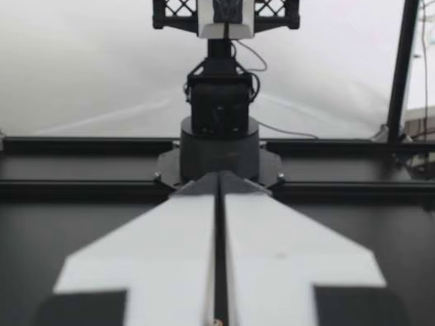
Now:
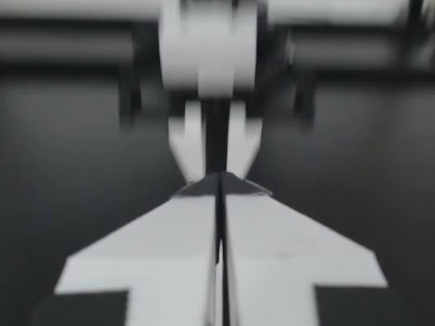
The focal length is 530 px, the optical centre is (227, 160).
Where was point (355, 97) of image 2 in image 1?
[341, 212]
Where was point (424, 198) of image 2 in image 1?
[410, 307]
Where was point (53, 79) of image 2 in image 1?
[60, 198]
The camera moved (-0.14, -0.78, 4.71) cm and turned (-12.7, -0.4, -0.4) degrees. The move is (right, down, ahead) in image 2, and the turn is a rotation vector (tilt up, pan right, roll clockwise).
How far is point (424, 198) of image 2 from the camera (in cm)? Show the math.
Match in image 1: (410, 307)
Lens distortion: small
Without the rotation = (410, 307) rotated by (12.7, 0.4, 0.4) degrees = (407, 187)
Disparity in x = 407 - 424 = -17 px
Pixels from centre = 407 - 227 = 180 px
Depth = (focal length * move right - pixels from centre * move ahead) / disparity = (530 * (-0.14) - 180 * 4.71) / (-17) = (-74.2 - 847.8) / (-17) = -922 / (-17) = 54.2 cm
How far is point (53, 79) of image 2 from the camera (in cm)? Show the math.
Match in image 1: (60, 198)
Lens distortion: small
Without the rotation = (60, 198) rotated by (12.7, 0.4, 0.4) degrees = (63, 79)
Disparity in x = 63 - 53 = 10 px
Pixels from centre = 63 - 227 = -164 px
Depth = (focal length * move right - pixels from centre * move ahead) / disparity = (530 * (-0.14) - (-164) * 4.71) / 10 = (-74.2 - (-772.44)) / 10 = 698.24 / 10 = 69.8 cm
